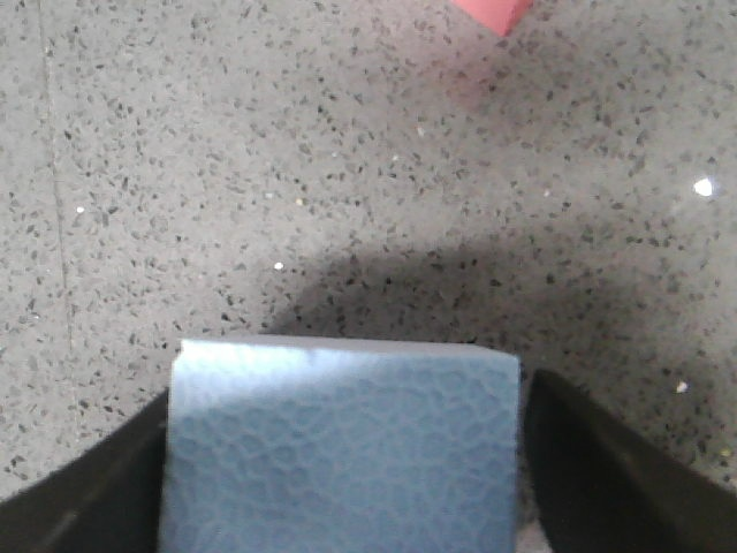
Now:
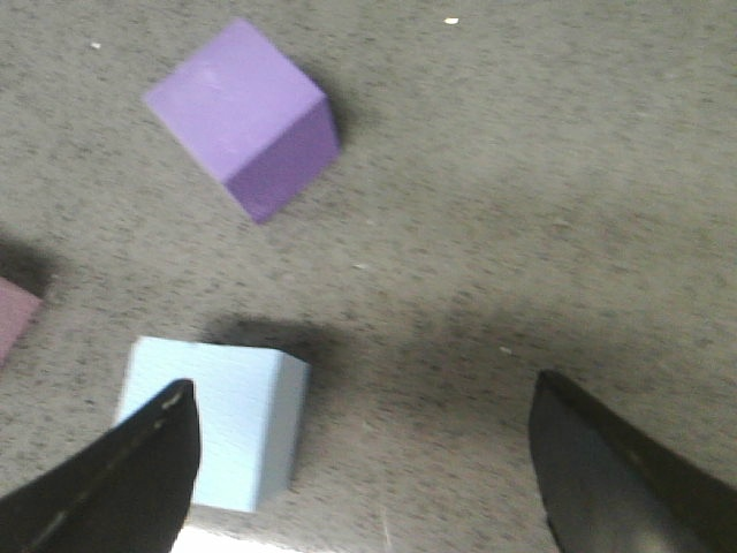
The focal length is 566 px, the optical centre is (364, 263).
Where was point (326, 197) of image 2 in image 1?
out of view
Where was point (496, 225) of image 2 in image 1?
out of view
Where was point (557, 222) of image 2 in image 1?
out of view
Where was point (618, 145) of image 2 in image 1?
out of view
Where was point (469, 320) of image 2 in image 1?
out of view
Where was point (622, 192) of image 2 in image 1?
out of view
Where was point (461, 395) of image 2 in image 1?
out of view
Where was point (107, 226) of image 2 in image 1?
out of view
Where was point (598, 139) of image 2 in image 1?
out of view
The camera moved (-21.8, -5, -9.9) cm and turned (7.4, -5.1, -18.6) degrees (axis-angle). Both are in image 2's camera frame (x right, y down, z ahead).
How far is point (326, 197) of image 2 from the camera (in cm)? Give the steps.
Match in image 1: out of view, so can't triangulate
Depth by eye ≈ 30.3 cm
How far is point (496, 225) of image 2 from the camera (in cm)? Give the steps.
Match in image 1: out of view, so can't triangulate
Depth by eye ≈ 29.3 cm
